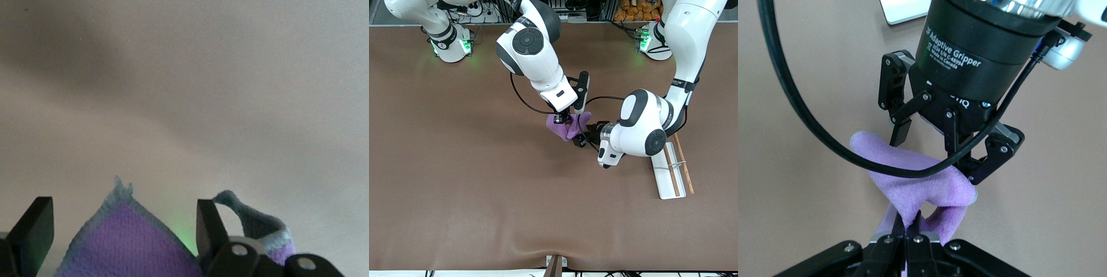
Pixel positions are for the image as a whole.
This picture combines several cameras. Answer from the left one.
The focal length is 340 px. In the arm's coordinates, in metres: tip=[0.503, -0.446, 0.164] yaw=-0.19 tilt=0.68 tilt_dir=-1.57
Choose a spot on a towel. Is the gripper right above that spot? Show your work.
Towel: pixel (127, 255)
Going straight down, the gripper lands at: (121, 197)
Error right in the picture ~ 0.000 m
Error up in the picture ~ 0.011 m, ignoring height (the point only appears below the landing spot because of the viewpoint)
Picture right, in the arm's axes = (cos(yaw), sin(yaw)) = (cos(-0.19), sin(-0.19)) = (0.982, -0.189)
Picture up, in the arm's axes = (-sin(yaw), cos(yaw)) = (0.189, 0.982)
Move = error right * picture right + error up * picture up = 0.000 * (0.982, -0.189) + 0.011 * (0.189, 0.982) = (0.002, 0.011) m
Target = tip + move = (0.503, -0.446) + (0.002, 0.011) = (0.505, -0.435) m
Length of the move = sqrt(0.002**2 + 0.011**2) = 0.011 m
Lined up (within 0.02 m)? 0.011 < 0.02, so yes
